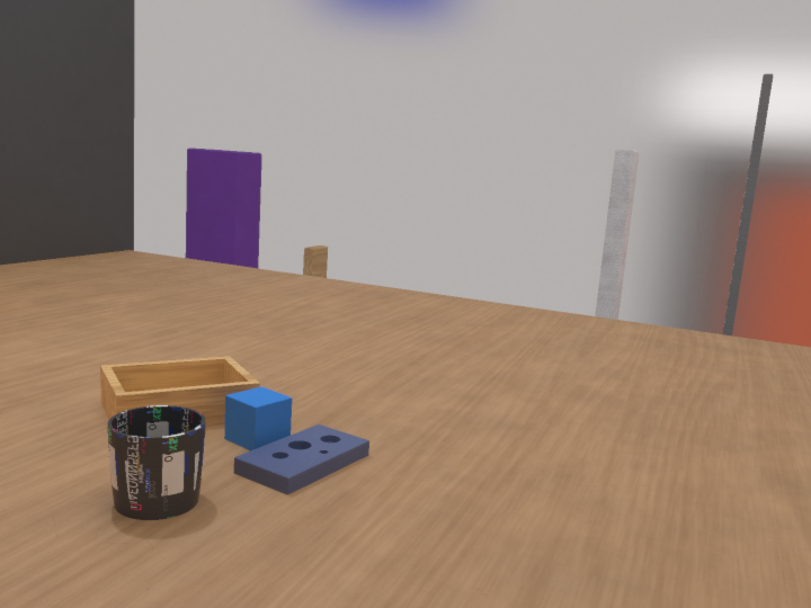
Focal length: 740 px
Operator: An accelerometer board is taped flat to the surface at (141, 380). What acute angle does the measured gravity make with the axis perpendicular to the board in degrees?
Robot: 90
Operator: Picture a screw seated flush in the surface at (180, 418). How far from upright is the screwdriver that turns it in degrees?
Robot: 89
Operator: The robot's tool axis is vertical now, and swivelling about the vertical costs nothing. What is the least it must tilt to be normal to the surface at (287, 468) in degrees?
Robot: 0
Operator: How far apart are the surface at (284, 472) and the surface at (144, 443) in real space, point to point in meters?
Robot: 0.090
